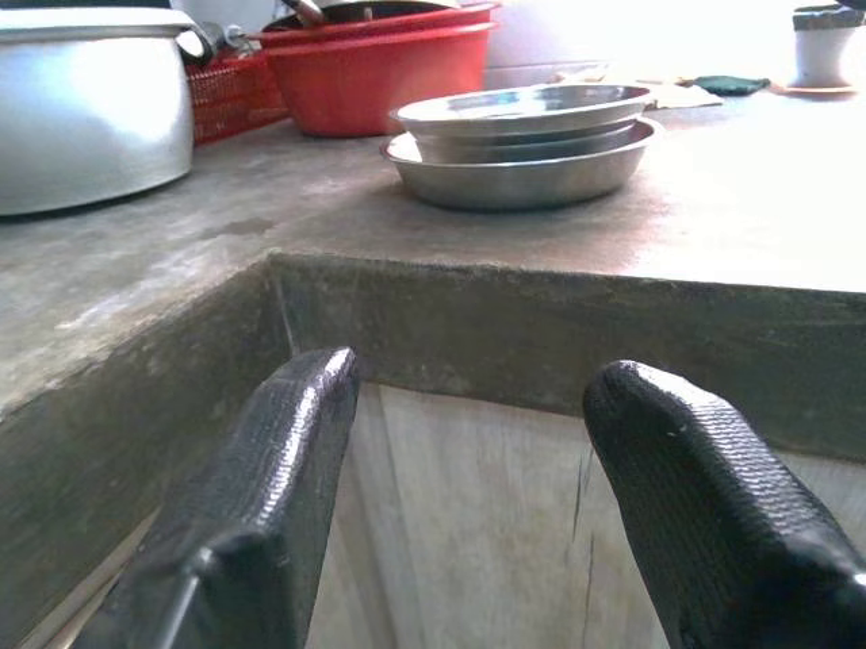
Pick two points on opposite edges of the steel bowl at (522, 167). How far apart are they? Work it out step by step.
Real span ≈ 13.4 cm
Opposite edges: (401, 175), (638, 160)
Span in pixels = √((638 − 401)² + (175 − 160)²) = 237 px
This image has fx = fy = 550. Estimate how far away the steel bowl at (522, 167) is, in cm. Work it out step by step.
Depth = focal length × real span / span in pixels = 550 × 13.4 / 237 = 31.1 cm
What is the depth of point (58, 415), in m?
0.193
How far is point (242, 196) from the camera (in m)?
0.406
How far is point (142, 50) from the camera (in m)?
0.389
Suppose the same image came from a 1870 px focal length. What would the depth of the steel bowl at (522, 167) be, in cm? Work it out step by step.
Depth = focal length × real span / span in pixels = 1870 × 13.4 / 237 = 105.7 cm
